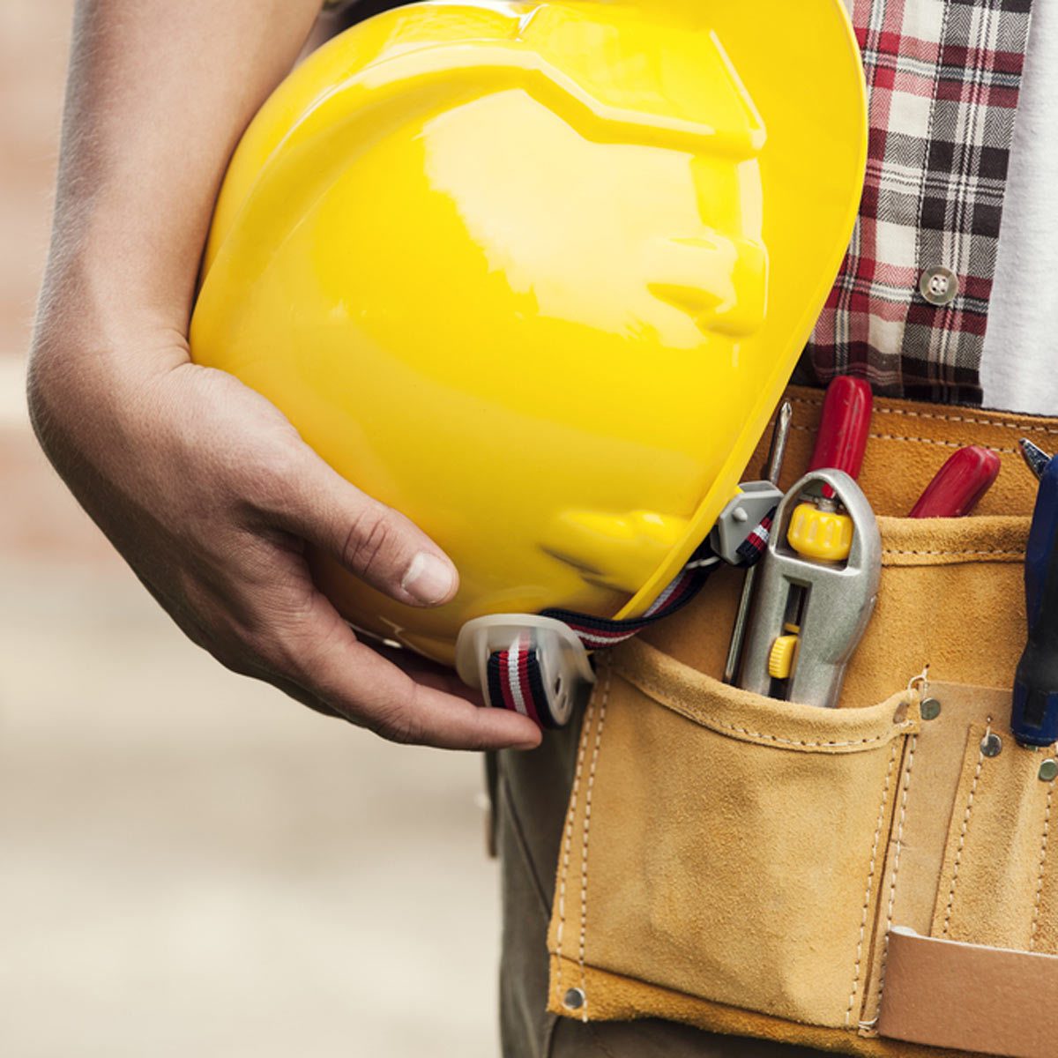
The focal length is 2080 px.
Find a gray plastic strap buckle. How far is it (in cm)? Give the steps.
Pixel: (547, 650)
Opposite edges: (459, 633), (591, 686)
Size in the image = sqrt((591 - 459)**2 + (686 - 633)**2) = 142 px
Real size ~ 4.6 cm
Distance from the camera = focal length * real size / size in the image = 2080 * 4.6 / 142 = 67.4 cm
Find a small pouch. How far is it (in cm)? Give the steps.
Pixel: (726, 843)
Opposite edges: (713, 999), (735, 691)
Size in the image = sqrt((735 - 713)**2 + (999 - 691)**2) = 309 px
Real size ~ 9.9 cm
Distance from the camera = focal length * real size / size in the image = 2080 * 9.9 / 309 = 66.6 cm
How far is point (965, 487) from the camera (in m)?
0.651
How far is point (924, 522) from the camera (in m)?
0.648
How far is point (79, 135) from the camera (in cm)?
67.9
